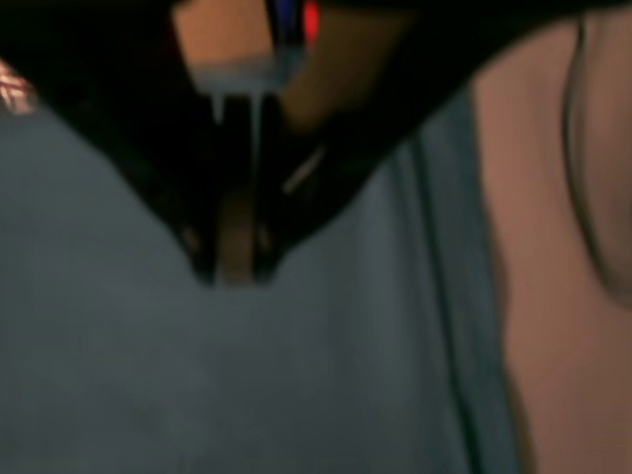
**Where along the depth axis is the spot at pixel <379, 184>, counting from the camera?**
Somewhere near 26.2 cm.

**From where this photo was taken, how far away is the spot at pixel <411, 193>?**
I'd say 26.7 cm.

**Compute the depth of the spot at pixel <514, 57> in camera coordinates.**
That's 27.8 cm.

